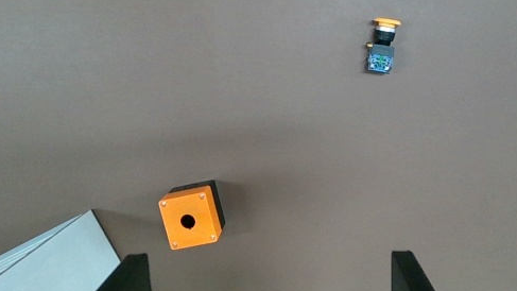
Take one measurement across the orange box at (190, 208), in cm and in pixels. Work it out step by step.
Physical span: about 8.9 cm
Edge pixels: (185, 186), (199, 245)
Apparent span = sqrt((199 - 185)^2 + (245 - 186)^2) = 61 px
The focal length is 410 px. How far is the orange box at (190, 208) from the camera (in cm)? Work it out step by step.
Depth = focal length * physical span / apparent span = 410 * 8.9 / 61 = 59.8 cm
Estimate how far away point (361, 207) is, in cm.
65.0
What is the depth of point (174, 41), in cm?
62.3
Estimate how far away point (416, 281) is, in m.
0.12
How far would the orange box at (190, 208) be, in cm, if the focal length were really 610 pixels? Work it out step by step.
Depth = focal length * physical span / apparent span = 610 * 8.9 / 61 = 89.0 cm
